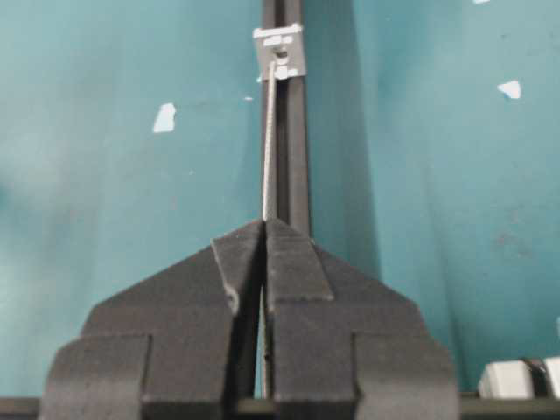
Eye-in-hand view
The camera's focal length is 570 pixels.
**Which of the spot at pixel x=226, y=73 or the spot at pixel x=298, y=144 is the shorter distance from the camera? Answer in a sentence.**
Out of the spot at pixel x=226, y=73 and the spot at pixel x=298, y=144, closest to the camera is the spot at pixel x=298, y=144.

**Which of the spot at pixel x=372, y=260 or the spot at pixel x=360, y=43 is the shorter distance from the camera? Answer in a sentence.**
Out of the spot at pixel x=372, y=260 and the spot at pixel x=360, y=43, closest to the camera is the spot at pixel x=372, y=260.

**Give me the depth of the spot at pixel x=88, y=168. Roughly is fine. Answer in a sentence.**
The estimated depth of the spot at pixel x=88, y=168 from the camera is 0.30 m.

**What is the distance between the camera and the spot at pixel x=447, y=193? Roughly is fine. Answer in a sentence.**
Looking through the camera, the spot at pixel x=447, y=193 is about 0.26 m away.

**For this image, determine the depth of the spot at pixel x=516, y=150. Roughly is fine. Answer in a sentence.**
The spot at pixel x=516, y=150 is at a depth of 0.27 m.

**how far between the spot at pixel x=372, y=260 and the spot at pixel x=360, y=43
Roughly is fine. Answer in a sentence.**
The distance separating the spot at pixel x=372, y=260 and the spot at pixel x=360, y=43 is roughly 0.13 m.

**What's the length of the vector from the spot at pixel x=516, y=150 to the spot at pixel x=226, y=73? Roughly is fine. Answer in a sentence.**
The spot at pixel x=516, y=150 and the spot at pixel x=226, y=73 are 0.16 m apart.

